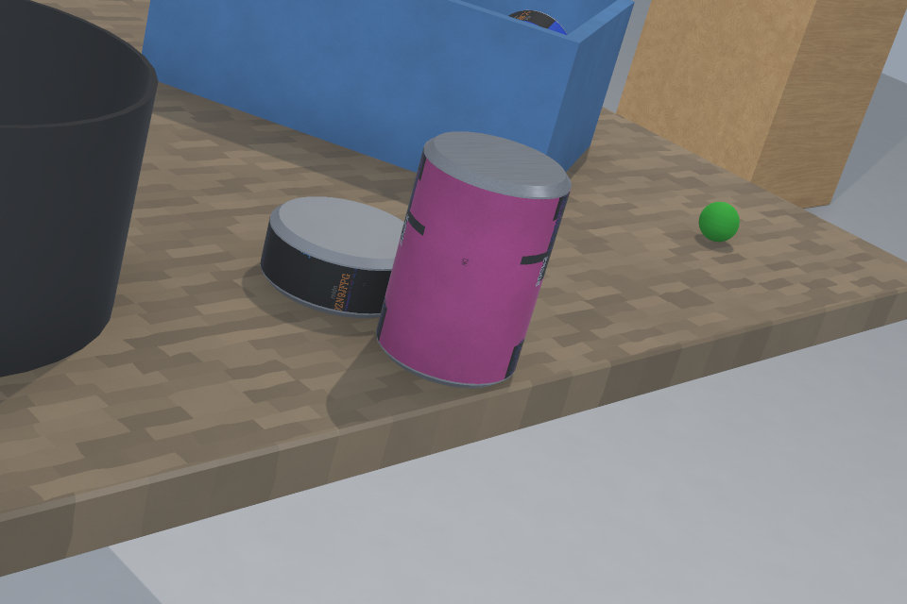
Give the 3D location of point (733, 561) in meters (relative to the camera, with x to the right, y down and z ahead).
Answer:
(0.402, 0.372, 1.996)

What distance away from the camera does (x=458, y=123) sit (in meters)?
0.935

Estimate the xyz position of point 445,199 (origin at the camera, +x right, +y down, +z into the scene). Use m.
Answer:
(-0.004, -0.048, 0.648)

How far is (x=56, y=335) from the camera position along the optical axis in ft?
1.980

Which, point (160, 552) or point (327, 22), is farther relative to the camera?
point (160, 552)

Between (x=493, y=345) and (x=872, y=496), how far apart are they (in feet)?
5.797

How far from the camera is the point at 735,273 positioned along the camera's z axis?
93.6 cm

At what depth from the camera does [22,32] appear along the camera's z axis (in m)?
0.694

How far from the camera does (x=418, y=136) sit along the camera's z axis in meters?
0.946

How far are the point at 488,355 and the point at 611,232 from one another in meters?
0.293

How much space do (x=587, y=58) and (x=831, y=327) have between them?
0.808ft

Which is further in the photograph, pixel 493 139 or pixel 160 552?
pixel 160 552

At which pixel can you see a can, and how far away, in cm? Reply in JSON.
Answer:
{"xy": [471, 259], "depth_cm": 65.2}

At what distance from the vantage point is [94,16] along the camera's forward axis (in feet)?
3.591

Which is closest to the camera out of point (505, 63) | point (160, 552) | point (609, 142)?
point (505, 63)

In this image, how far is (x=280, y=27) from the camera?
0.950m

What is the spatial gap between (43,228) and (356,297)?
19.2 centimetres

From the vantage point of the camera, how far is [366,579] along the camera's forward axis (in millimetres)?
1736
